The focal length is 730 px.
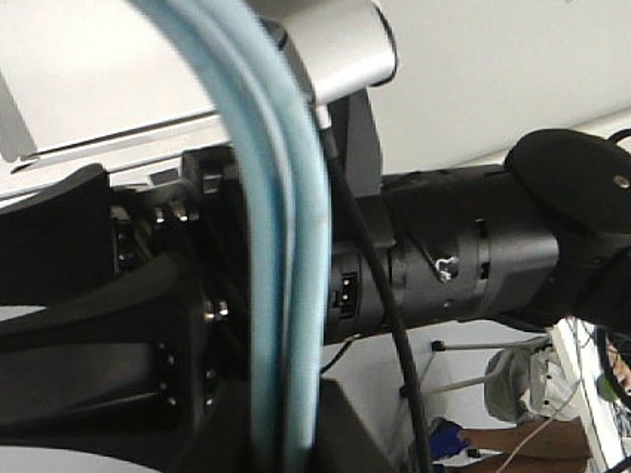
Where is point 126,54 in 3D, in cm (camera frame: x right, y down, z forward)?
(-15.0, -14.5, 57.7)

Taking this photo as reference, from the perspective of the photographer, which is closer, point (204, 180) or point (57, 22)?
point (204, 180)

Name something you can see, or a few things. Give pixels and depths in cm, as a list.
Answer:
- arched handle [269, 220]: 9.3 cm

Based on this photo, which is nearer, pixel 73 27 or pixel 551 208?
pixel 551 208

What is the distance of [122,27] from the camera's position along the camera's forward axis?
1.912ft

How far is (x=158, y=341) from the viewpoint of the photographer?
184 mm

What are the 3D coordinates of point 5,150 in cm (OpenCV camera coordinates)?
(-20.0, -5.5, 46.4)

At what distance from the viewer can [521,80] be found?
119.4cm

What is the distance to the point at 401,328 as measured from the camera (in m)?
0.248

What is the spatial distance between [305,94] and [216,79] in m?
0.135

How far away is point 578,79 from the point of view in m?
1.166

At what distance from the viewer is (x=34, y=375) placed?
0.590ft

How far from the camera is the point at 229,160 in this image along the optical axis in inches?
9.10

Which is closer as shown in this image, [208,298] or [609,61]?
[208,298]

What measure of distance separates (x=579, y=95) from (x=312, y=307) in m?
1.176

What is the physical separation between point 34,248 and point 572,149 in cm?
20.9

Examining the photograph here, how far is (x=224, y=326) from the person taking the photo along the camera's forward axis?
0.663 ft

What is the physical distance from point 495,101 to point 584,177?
38.19 inches
